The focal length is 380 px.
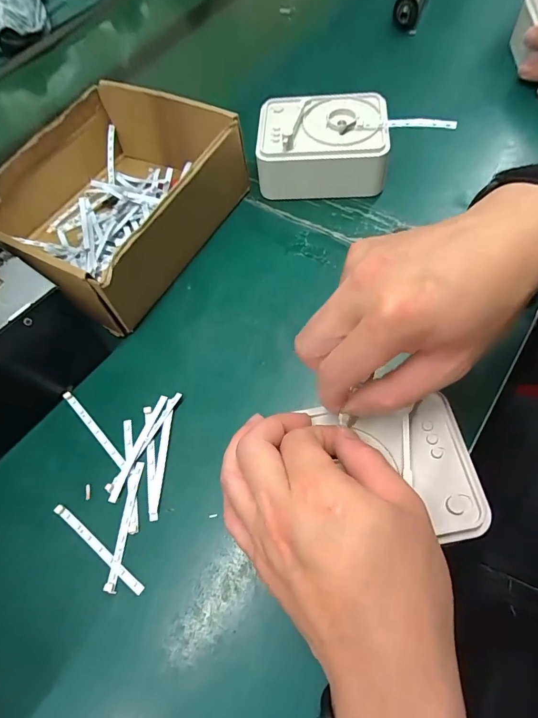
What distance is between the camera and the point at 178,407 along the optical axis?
0.304m

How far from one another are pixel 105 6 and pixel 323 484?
0.995 meters

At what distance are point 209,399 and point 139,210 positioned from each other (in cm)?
21.5

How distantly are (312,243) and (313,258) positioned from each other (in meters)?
0.017

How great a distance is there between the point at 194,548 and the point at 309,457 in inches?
5.07

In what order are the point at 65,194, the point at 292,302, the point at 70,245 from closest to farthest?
the point at 292,302, the point at 70,245, the point at 65,194

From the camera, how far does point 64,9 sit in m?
0.793

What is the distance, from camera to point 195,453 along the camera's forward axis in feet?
0.934

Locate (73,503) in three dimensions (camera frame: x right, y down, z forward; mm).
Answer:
(-142, 106, 273)

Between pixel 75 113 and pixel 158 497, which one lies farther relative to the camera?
pixel 75 113

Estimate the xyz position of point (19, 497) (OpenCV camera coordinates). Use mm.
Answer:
(-184, 105, 280)

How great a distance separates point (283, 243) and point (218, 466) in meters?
0.227

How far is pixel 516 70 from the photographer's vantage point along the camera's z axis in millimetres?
479

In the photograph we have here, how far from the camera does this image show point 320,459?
0.177 metres

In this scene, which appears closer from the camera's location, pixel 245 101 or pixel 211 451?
pixel 211 451

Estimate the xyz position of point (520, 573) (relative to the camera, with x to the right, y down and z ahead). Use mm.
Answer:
(227, 194, 309)

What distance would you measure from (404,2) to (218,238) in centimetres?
42.6

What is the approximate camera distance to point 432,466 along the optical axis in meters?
0.219

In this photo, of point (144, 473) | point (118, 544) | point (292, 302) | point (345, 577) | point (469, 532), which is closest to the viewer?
point (345, 577)

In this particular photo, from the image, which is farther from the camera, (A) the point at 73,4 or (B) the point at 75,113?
(A) the point at 73,4

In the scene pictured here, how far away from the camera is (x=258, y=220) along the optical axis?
0.410 meters

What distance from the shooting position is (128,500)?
0.886 feet

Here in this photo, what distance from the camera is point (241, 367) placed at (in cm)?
32.1
